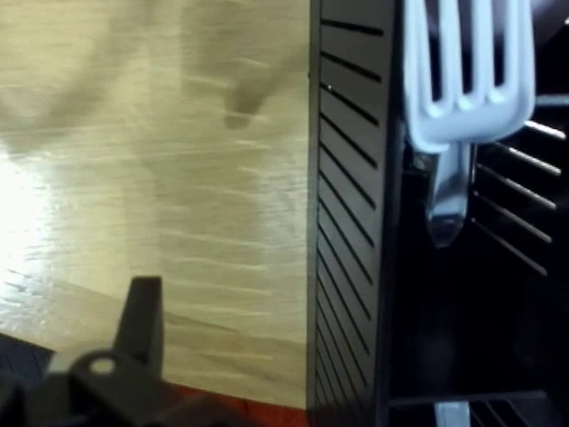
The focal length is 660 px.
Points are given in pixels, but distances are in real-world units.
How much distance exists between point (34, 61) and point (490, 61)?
15.0 centimetres

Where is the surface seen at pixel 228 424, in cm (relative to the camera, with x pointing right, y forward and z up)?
(-0.8, 9.1, -3.0)

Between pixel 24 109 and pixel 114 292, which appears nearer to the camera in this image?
pixel 24 109

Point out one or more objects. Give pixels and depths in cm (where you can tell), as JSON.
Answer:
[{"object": "holder", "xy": [350, 172]}, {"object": "white fork", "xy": [471, 101], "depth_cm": 15.6}]

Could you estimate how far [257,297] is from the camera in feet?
0.864

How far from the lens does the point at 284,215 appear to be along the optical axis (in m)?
0.256

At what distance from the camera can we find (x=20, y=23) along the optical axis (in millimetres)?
218

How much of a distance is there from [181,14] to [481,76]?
0.114 m

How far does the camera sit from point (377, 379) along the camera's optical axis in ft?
0.564

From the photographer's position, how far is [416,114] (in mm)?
154

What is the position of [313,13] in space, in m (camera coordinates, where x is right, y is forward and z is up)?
(0.009, 0.230, 0.068)

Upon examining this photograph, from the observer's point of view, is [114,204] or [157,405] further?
[114,204]

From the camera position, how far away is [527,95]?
156 mm

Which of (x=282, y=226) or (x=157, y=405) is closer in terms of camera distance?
(x=157, y=405)

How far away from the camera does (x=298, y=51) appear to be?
240mm

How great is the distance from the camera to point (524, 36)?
155 millimetres

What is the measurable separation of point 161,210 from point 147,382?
0.144 metres

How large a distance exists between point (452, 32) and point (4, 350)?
32.70 inches
